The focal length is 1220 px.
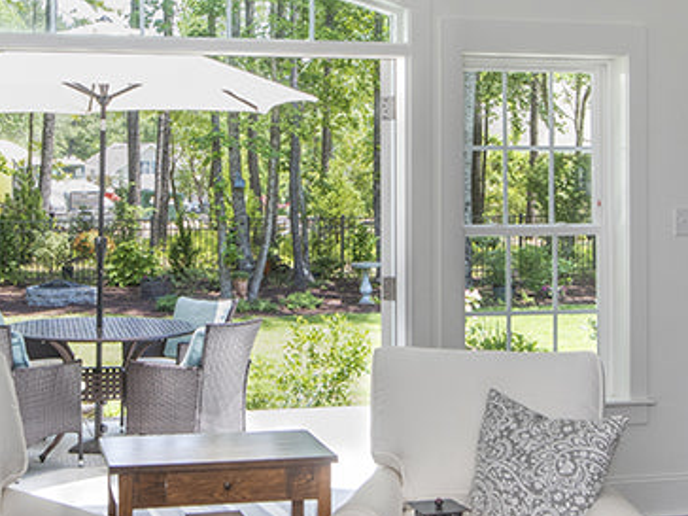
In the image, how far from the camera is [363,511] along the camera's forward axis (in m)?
3.29

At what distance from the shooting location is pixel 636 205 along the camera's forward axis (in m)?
5.56

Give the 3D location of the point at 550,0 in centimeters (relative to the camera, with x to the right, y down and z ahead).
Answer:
(89, -111, 546)

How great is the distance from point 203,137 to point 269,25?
311 centimetres

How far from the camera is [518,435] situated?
3.59 metres

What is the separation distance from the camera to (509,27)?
537cm

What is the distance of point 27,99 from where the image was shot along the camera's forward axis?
23.3 ft

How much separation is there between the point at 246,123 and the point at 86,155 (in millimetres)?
1412

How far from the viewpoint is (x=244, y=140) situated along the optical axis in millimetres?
10521

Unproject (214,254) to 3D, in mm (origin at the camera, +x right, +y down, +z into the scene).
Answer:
(-1124, -33, 10552)

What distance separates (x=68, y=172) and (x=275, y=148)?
1767 mm

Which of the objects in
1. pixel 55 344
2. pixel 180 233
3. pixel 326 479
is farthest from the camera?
pixel 180 233

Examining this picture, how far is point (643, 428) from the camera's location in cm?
561

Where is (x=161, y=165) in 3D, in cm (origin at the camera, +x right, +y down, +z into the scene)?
(-157, -80, 1049)

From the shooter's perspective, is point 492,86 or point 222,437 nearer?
point 222,437

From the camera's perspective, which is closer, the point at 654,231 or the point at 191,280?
the point at 654,231

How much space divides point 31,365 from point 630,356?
318cm

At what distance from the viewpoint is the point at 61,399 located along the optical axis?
6359 millimetres

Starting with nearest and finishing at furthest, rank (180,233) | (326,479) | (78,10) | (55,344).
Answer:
(326,479)
(78,10)
(55,344)
(180,233)

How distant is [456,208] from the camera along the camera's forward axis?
5307 mm

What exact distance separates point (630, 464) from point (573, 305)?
0.76 m

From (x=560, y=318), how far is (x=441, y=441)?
6.63 ft

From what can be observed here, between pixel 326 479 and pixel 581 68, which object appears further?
pixel 581 68
